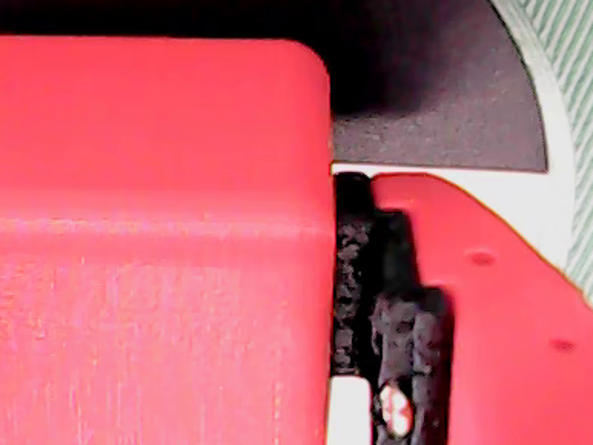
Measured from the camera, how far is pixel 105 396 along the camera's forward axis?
0.384ft

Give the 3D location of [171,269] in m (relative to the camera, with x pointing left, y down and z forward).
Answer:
(0.014, 0.005, 0.111)

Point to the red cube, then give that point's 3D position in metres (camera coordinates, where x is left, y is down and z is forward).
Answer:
(120, 286), at (0.019, 0.007, 0.112)

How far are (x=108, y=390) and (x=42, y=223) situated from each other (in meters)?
0.022

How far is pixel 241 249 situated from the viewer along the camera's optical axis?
0.362 ft

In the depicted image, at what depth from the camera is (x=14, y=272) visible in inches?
4.35

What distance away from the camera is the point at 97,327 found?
11.4cm

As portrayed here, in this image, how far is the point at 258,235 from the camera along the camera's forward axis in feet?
0.361

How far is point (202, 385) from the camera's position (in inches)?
4.61

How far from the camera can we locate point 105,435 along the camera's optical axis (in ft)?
0.390

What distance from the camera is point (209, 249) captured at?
0.362 ft

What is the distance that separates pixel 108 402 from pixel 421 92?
6.7cm

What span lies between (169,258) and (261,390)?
0.064 ft

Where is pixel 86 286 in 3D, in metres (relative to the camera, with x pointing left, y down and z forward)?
(0.023, 0.007, 0.112)
